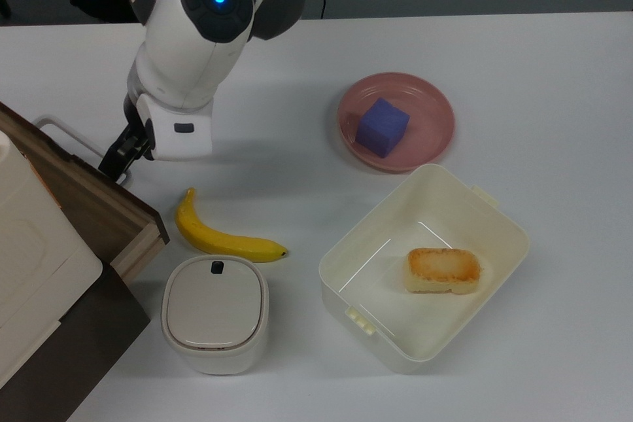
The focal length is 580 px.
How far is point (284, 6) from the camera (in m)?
0.605
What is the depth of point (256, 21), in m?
0.613
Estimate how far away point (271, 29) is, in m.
0.626
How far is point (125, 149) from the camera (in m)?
0.693
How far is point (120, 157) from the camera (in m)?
0.688
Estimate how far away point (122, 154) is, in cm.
68.8
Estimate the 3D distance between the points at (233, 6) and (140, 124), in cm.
21.0
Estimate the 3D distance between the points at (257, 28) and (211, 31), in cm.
13.0
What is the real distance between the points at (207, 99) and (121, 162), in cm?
14.8
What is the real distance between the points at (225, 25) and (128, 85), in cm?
17.2
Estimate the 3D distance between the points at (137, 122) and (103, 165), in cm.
8.4
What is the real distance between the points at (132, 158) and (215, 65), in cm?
24.5
